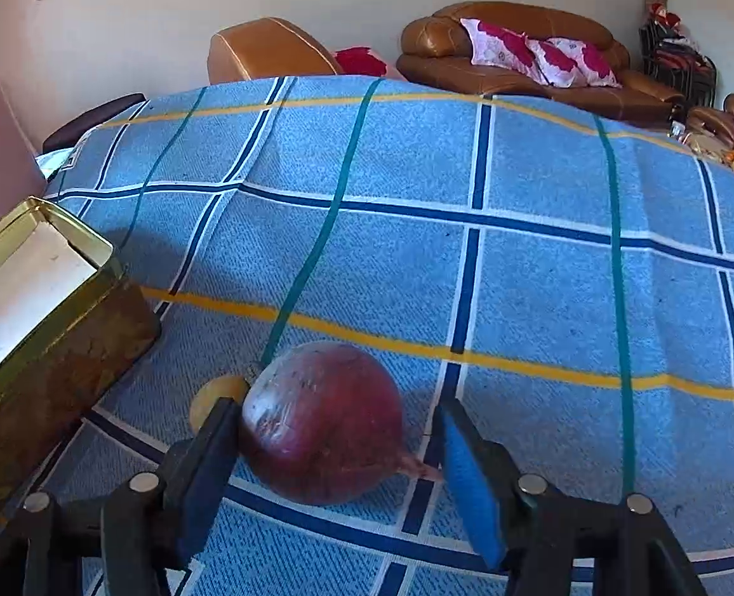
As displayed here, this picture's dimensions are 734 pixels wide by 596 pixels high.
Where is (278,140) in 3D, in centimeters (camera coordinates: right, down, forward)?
(-5.7, -10.5, 24.0)

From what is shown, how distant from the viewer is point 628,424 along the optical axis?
0.124 metres

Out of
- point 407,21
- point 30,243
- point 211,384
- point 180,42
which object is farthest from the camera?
point 407,21

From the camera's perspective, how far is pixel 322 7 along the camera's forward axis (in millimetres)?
1853

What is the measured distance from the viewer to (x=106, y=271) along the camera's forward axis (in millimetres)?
138

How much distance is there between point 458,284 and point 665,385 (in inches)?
4.30

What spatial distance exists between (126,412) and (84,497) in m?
0.045

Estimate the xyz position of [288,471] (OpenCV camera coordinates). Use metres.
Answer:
(-0.020, 0.047, 0.096)

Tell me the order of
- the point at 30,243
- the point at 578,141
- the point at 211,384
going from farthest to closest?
the point at 30,243 > the point at 578,141 > the point at 211,384

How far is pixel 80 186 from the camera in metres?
0.278

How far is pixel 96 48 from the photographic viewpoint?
1.487 meters

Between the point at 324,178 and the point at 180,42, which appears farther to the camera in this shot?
the point at 180,42

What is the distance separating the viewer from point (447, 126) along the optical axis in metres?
0.206

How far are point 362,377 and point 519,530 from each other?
0.194ft

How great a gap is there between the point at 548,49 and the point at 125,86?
2.540 metres

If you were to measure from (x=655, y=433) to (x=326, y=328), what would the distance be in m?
0.149

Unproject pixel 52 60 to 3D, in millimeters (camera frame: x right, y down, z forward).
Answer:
(-1790, -1420, 1384)

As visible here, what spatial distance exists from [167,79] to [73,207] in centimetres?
216.9

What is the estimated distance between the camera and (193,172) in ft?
0.796

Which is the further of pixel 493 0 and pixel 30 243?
pixel 493 0

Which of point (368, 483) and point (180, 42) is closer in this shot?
point (368, 483)

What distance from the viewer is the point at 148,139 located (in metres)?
0.270

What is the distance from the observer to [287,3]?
177.3 cm
